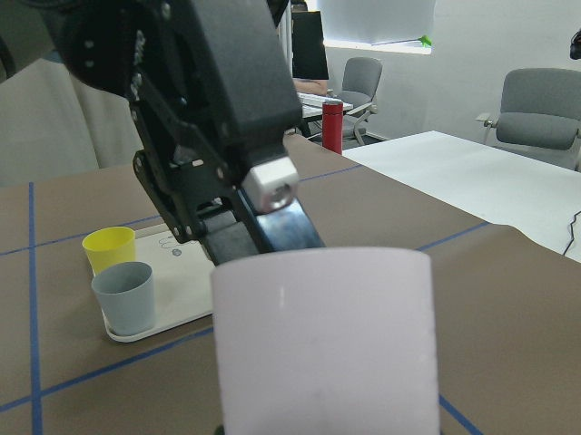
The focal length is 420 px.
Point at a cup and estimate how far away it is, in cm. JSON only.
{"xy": [123, 285], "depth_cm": 59.4}
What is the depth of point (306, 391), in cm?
11.6
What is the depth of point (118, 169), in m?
1.197
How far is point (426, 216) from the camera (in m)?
0.864
